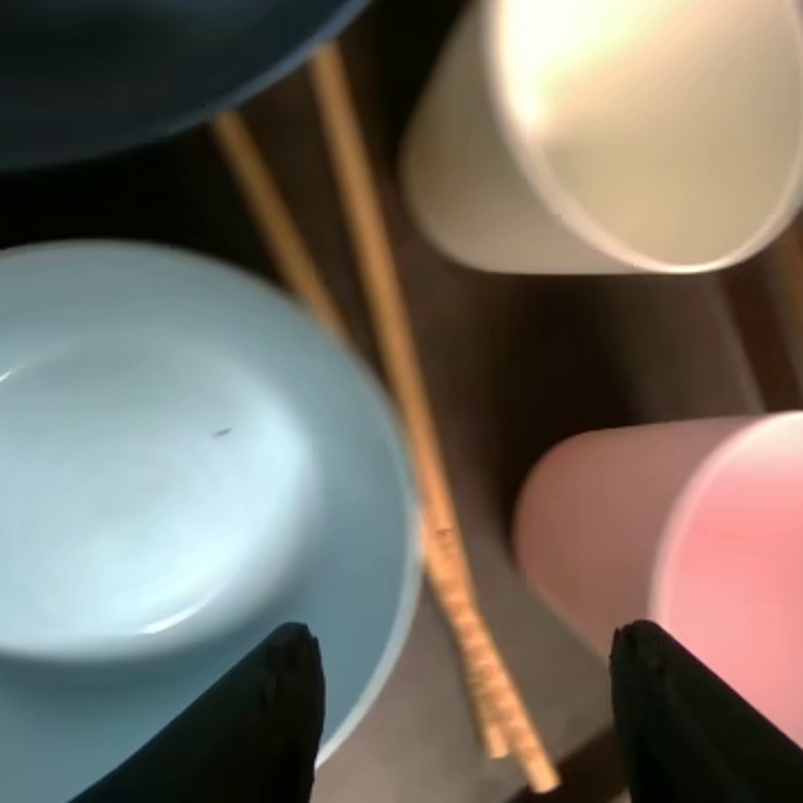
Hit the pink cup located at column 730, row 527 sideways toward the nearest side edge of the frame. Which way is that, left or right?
Right.
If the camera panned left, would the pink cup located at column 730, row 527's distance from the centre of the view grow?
Yes.
